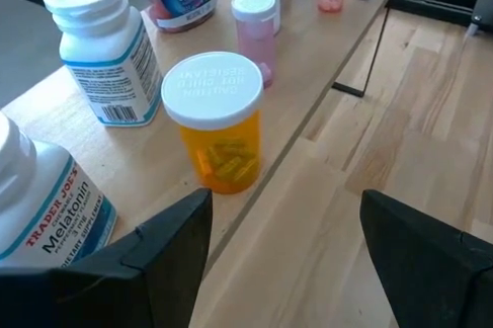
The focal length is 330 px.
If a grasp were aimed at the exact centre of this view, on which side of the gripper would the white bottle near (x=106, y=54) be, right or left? Left
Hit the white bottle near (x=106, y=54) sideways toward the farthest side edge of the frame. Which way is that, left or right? Right
